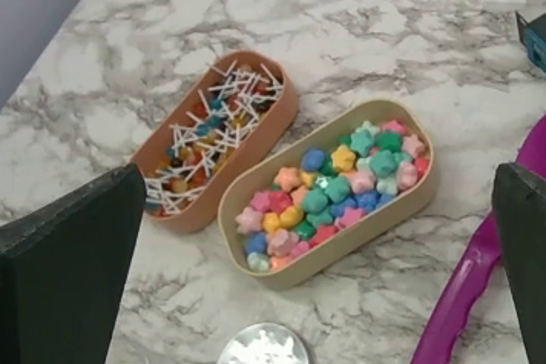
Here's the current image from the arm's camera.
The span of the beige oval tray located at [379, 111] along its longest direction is 194 mm.
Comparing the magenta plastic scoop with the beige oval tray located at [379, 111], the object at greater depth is the beige oval tray.
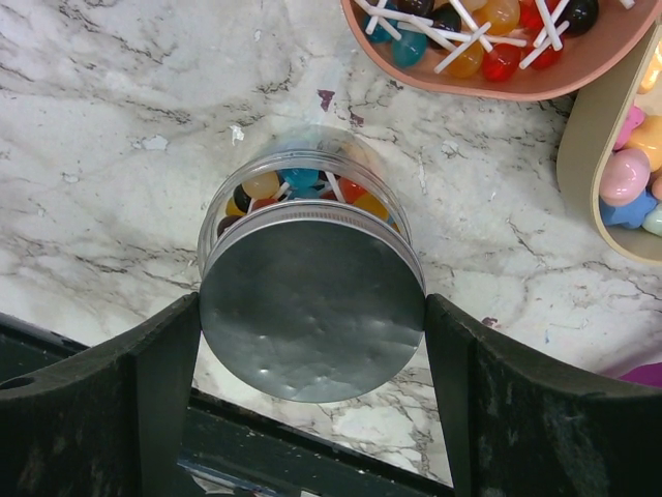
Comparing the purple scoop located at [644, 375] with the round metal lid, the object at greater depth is the purple scoop.
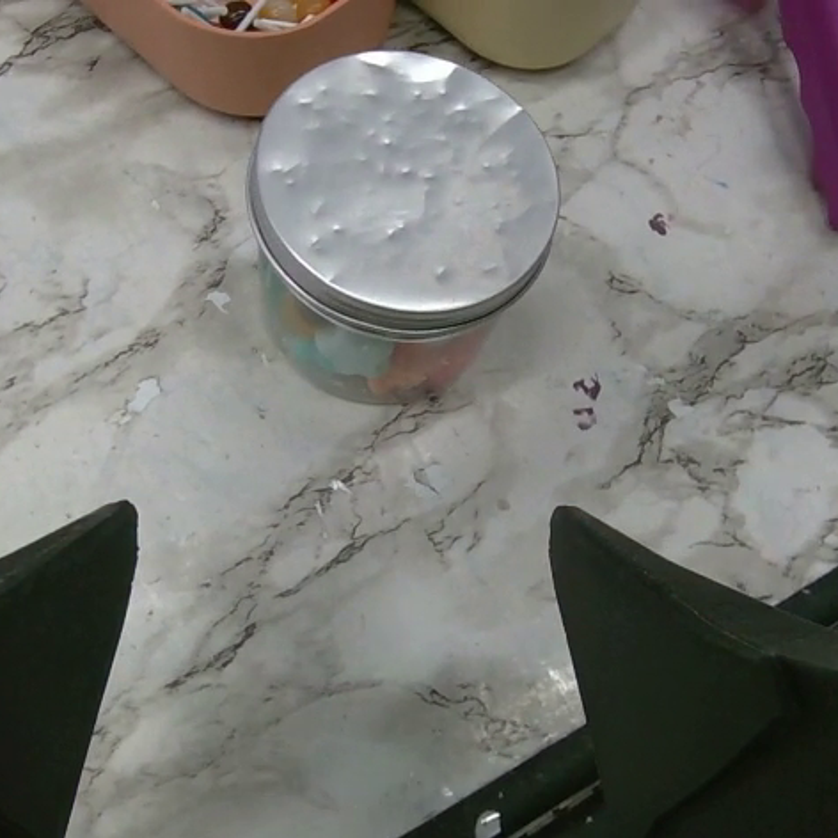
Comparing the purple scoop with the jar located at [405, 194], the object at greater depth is the purple scoop.
